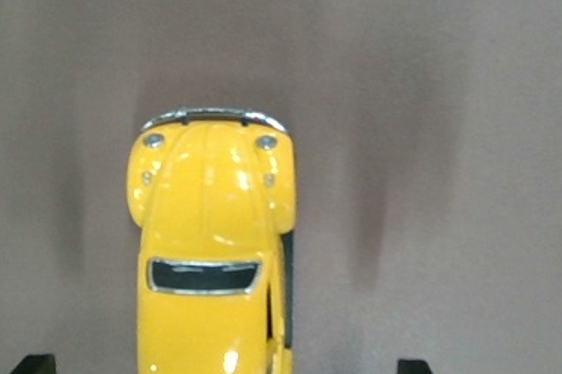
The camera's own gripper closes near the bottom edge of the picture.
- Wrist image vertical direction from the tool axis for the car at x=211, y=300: Up
